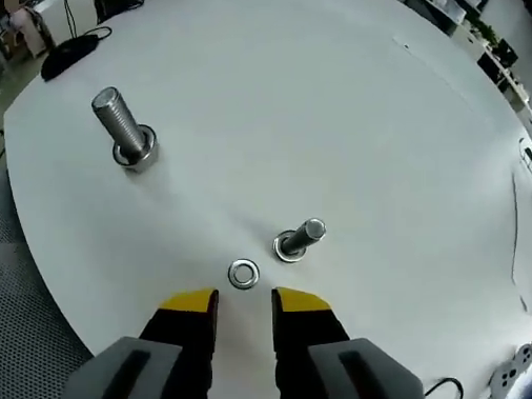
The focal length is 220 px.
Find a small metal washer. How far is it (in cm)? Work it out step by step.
Pixel: (243, 262)
Endpoints: (228, 274), (259, 274)
Apparent size = 259 − 228 = 31 px
Real size ≈ 1.9 cm
Depth = focal length × real size ÷ apparent size = 220 × 1.9 ÷ 31 = 13.5 cm
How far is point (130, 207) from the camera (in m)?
0.150
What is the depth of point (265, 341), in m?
0.116
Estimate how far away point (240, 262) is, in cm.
13.6
